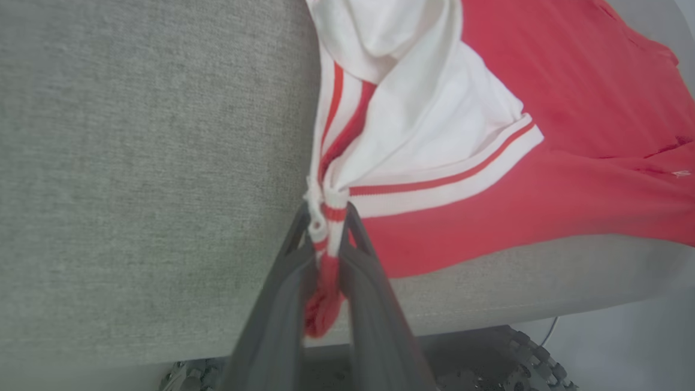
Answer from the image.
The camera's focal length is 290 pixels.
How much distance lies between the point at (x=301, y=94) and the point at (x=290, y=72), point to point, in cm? Approximately 1.2 centimeters.
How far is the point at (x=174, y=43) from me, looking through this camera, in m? Its depth is about 0.122 meters.
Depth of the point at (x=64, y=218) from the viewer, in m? 0.112 meters from the camera.
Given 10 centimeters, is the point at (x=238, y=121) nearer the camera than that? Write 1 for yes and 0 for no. 0
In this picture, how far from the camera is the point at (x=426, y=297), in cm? Approximately 19.8 centimeters.
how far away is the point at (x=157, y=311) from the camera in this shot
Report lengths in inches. Estimated at 5.1 inches.
